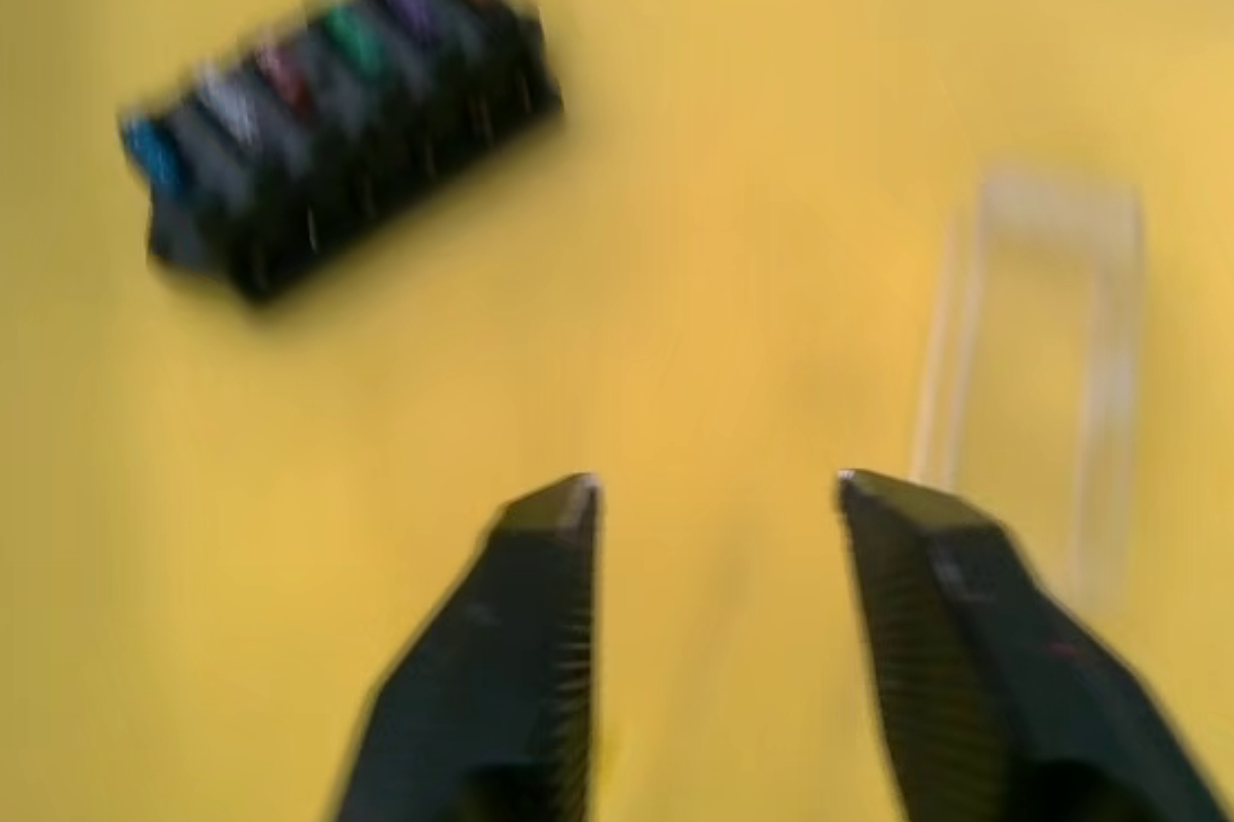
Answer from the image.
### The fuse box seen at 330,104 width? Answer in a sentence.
To fit around the fuse box seen at 330,104, the fingers should spread 0.048 m.

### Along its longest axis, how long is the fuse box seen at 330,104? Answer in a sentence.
The physical length of the fuse box seen at 330,104 comes to roughly 0.100 m.

